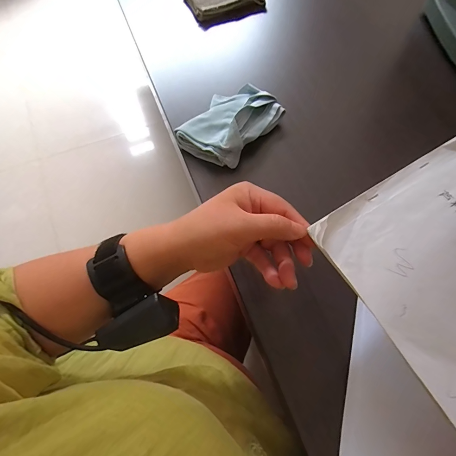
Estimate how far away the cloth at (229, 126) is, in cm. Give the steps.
Edges: (263, 90), (197, 158)
Real size ~ 12.3 cm
Size in the image = sqrt((263 - 197)**2 + (158 - 90)**2) = 95 px
Focal length ~ 300 px
Distance from the camera = focal length * real size / size in the image = 300 * 12.3 / 95 = 38.8 cm
